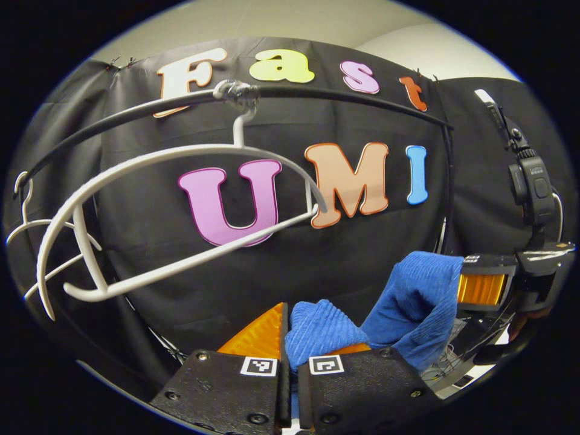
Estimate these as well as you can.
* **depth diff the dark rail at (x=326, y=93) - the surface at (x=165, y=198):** -12 inches
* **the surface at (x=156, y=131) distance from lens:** 17 inches
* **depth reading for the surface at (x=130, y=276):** 18 inches
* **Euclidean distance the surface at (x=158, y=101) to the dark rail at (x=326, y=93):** 7 inches
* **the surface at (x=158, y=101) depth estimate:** 5 inches
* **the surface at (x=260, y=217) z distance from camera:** 23 inches
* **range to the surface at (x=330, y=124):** 22 inches
